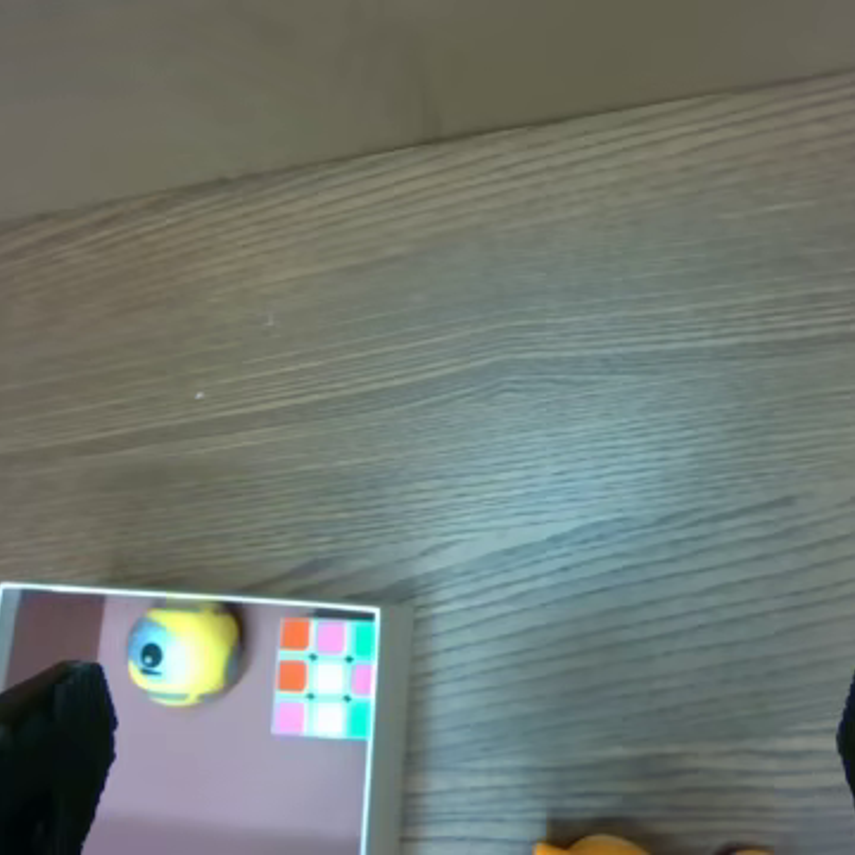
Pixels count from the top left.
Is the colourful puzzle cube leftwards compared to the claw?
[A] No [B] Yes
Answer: B
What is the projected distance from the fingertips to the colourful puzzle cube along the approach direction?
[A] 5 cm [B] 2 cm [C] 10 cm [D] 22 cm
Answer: D
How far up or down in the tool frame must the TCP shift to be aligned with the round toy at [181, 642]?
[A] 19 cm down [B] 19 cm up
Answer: A
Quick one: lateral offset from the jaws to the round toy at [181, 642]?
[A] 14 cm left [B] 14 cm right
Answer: A
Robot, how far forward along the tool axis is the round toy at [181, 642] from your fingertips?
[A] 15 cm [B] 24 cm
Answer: B
